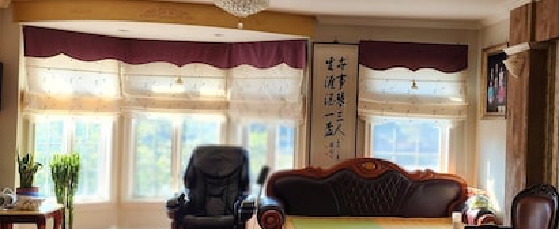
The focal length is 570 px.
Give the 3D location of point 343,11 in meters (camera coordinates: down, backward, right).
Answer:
(-0.95, -5.28, 0.59)

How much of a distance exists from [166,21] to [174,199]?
60.1 inches

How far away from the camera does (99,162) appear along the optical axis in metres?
5.95

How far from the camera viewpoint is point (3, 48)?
5.29 meters

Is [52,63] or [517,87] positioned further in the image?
[52,63]

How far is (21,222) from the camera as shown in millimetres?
4801

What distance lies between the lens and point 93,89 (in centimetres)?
576

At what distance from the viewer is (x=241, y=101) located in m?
5.82

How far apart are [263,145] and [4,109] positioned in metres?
2.37

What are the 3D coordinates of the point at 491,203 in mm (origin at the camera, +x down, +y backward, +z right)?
(803, -5100, 1914)

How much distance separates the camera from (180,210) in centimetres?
469

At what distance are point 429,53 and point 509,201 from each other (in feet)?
5.81

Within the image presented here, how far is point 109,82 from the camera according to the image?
583 centimetres

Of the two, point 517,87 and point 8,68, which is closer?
point 517,87

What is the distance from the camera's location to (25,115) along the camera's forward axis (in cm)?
536

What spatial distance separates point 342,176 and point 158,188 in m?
1.97

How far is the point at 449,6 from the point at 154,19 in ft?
8.35

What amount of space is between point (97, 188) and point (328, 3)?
9.97 feet

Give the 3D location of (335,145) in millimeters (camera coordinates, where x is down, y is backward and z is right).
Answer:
(299, -5575, 546)

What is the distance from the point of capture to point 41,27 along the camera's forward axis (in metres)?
5.40
